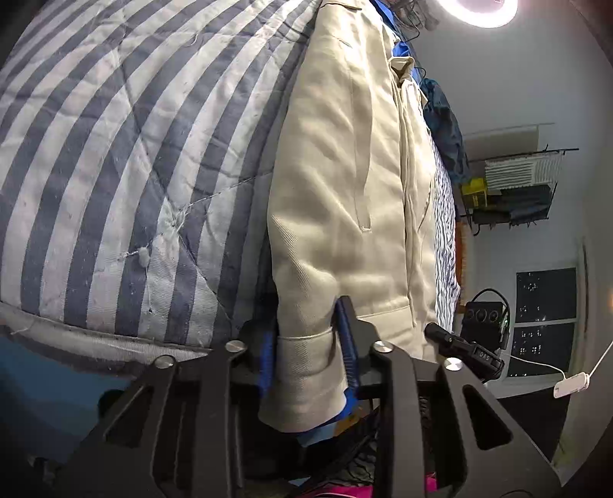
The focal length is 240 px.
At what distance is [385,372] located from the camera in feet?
0.225

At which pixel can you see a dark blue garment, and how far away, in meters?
(444, 126), 0.537 meters

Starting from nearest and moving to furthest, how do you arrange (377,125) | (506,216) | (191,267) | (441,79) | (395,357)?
(395,357) < (191,267) < (377,125) < (441,79) < (506,216)

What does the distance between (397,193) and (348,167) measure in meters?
0.086

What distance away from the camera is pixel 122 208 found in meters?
0.071

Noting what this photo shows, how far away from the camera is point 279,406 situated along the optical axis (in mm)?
93

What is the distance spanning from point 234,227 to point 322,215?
4.3 centimetres

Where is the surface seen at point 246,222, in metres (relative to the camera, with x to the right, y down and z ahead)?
(-0.029, -0.011, 0.115)

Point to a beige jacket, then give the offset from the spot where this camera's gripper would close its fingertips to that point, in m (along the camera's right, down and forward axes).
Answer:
(345, 172), offset (0.022, -0.074, -0.004)

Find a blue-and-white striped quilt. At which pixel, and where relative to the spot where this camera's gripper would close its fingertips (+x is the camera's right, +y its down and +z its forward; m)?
(115, 153), offset (-0.076, -0.071, -0.063)

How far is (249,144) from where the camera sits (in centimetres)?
11.7

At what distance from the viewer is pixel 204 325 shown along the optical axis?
3.77 inches

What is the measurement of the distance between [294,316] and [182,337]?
0.167ft

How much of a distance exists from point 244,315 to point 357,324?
55mm

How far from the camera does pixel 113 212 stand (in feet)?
0.225

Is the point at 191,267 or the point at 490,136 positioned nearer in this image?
the point at 191,267

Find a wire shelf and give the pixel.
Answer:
(525, 155)

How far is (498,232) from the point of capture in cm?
286.3

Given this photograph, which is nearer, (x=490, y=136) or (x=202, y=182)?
(x=202, y=182)

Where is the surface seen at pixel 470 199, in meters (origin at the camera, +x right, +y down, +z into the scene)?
(1.993, -0.539, 2.322)

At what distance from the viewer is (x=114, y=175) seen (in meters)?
0.068
